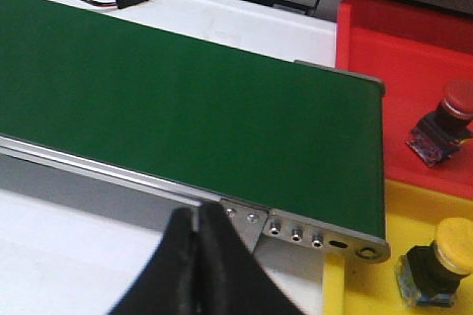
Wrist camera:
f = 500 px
Which way should I jog the tool to line it up with the yellow button near x=465, y=247, left or right?
right
How long is a straight line from the fingertips to the red button near x=465, y=95 (cm)?
36.8
To aim the TCP right at the yellow button near x=465, y=247, is that up or down in the image?
down
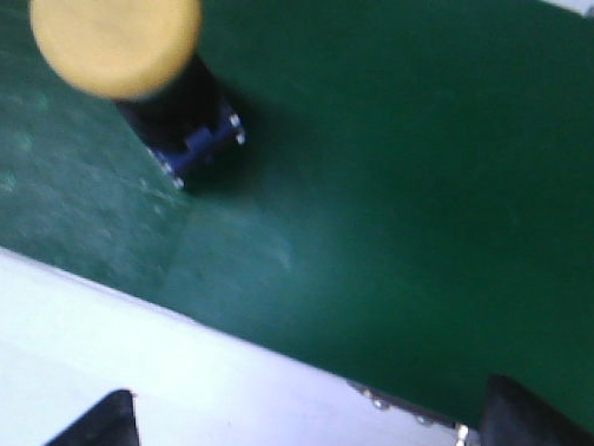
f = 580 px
Which way should I jog the tool to line it up with the yellow button near x=118, y=50, left or right?
left
To aim the TCP right at the yellow button near x=118, y=50, is that up or down in the image?
up
